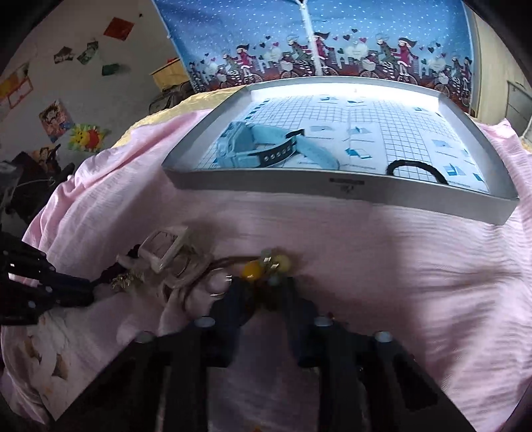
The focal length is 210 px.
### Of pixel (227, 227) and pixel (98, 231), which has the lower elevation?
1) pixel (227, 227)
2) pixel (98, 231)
1

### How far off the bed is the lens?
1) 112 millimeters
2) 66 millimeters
1

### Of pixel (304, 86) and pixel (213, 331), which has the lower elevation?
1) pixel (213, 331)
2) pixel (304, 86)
2

